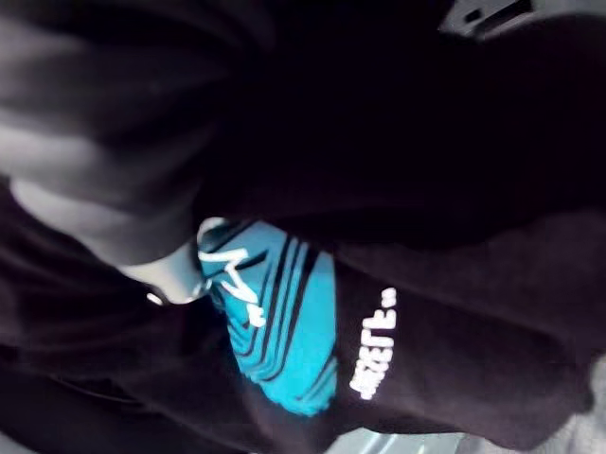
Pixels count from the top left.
Who's farther from the camera here, point 32,204 or point 369,365?
point 369,365

What's the distance to point 32,263 from the camera position in cm? Round it.
9

Please tell me the depth of point 196,177 as seen from the camera. Use cm. Round it.
8

Depth estimate for point 234,14, please. Use cm. Round it.
6

Is distance camera to point 35,266 smaller than 4 centimetres?
no

I need the actual distance from point 234,14 to point 196,177, not the on-screen one. Use cm. Round it.
4

